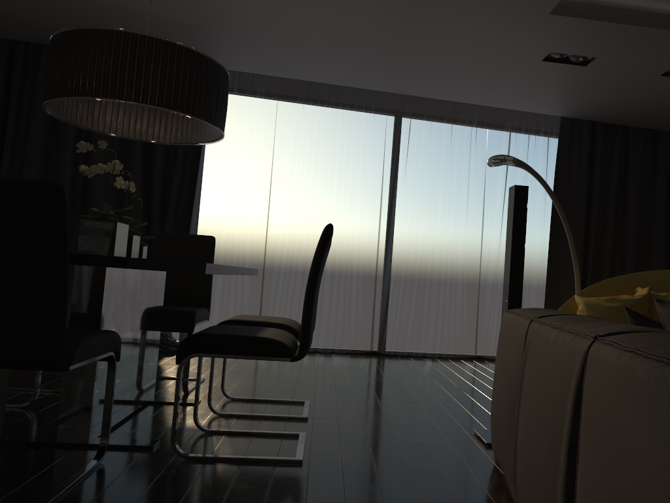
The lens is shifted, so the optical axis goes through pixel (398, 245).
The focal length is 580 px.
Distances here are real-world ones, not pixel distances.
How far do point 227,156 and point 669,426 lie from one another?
5.21 metres

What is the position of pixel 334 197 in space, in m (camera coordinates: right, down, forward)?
(-0.63, -0.48, 5.69)

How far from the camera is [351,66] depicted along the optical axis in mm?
4793

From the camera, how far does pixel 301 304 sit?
219 inches

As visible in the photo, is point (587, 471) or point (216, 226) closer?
point (587, 471)

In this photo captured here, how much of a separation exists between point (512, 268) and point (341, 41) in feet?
7.87

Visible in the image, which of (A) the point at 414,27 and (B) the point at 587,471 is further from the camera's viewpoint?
(A) the point at 414,27

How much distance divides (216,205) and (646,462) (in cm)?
514

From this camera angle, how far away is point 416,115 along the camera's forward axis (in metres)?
5.92

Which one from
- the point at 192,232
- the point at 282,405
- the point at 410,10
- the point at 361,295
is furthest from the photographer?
the point at 361,295

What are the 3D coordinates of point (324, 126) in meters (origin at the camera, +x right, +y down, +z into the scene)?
(-0.74, -1.19, 5.72)

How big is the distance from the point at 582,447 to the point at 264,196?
4.80m

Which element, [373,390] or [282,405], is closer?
[282,405]

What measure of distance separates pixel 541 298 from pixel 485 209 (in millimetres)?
1136

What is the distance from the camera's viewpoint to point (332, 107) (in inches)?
225

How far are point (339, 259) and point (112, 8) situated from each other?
283cm

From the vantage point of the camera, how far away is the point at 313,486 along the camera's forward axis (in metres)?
2.04

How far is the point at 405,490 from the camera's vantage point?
6.76 feet

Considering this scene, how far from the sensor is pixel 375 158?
5.83 meters

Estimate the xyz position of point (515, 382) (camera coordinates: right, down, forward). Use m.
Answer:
(0.40, 0.46, 1.95)

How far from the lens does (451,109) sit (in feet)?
19.7

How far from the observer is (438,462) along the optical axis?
242 cm

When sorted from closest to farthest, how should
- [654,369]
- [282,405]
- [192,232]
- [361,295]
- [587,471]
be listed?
1. [654,369]
2. [587,471]
3. [282,405]
4. [192,232]
5. [361,295]
